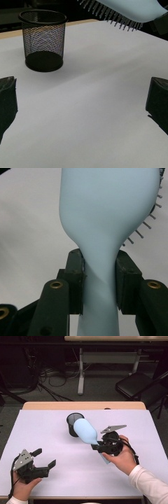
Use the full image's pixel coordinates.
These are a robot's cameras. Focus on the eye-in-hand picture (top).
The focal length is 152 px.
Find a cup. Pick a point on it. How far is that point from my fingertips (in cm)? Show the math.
Where the fingertips would meet: pixel (85, 86), depth ≈ 11.2 cm
Cup: pixel (44, 40), depth ≈ 26.8 cm
Ahead = object depth − fingertip depth = 26.8 − 11.2 = 15.6 cm
Right of the fingertips ≈ -5.9 cm
Down from the fingertips ≈ -7.9 cm
Distance = √(ahead² + right² + down²) = √(15.6² + (-5.9)² + (-7.9)²) = 18.5 cm
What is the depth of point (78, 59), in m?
0.365
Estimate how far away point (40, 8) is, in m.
1.778
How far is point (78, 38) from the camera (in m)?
0.468
